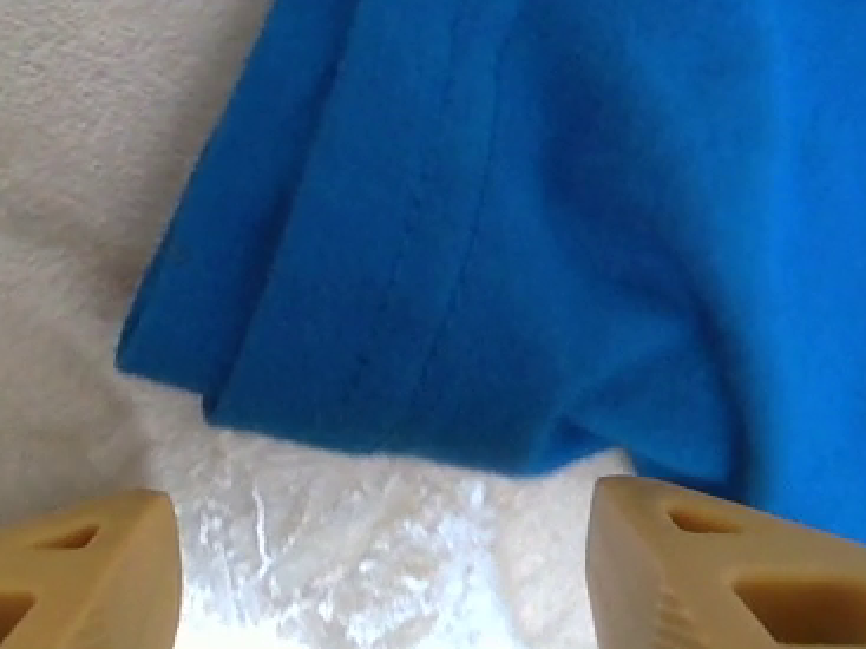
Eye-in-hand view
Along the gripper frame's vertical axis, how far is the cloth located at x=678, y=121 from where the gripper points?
33 millimeters up.
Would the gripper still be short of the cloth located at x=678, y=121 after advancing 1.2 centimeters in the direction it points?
Yes.
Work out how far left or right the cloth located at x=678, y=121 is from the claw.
34 millimeters right.
